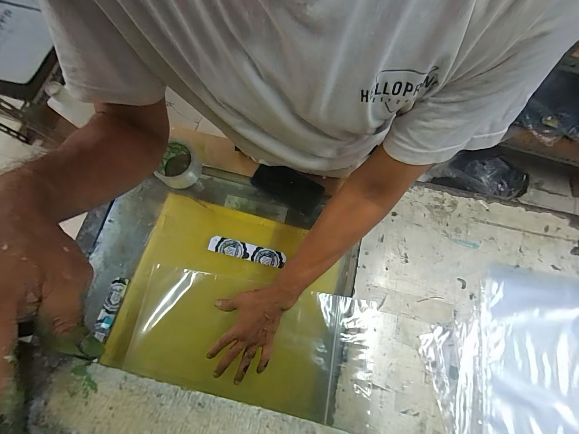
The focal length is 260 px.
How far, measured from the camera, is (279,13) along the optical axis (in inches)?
7.22

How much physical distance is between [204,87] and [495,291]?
61.6 cm

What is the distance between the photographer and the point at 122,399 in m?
0.144

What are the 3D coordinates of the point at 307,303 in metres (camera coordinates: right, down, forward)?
(0.036, 0.168, 0.510)

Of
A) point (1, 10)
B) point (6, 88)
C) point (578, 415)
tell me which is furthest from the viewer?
point (1, 10)

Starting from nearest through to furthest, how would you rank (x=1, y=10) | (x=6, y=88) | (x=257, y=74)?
1. (x=257, y=74)
2. (x=6, y=88)
3. (x=1, y=10)

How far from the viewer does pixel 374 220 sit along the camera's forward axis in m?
0.373

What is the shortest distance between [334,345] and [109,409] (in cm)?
41.8

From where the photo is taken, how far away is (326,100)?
0.250 metres

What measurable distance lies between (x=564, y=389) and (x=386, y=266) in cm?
36.8

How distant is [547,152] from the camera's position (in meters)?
1.094

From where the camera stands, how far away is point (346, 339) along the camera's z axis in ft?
1.623

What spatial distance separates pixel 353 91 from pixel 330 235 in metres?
0.219

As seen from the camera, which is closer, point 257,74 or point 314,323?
point 257,74

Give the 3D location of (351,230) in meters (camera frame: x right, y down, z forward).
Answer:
(0.092, 0.020, 0.389)

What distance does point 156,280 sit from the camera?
1.685ft

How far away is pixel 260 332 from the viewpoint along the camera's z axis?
1.486 feet

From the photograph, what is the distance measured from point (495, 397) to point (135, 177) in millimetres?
681

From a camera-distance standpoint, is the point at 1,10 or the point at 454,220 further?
the point at 1,10

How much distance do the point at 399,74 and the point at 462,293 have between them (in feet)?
1.541

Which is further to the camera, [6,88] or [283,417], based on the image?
[6,88]

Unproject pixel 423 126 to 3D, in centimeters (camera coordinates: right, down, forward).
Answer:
(13.6, -9.2, 26.7)

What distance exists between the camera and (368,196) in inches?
14.55
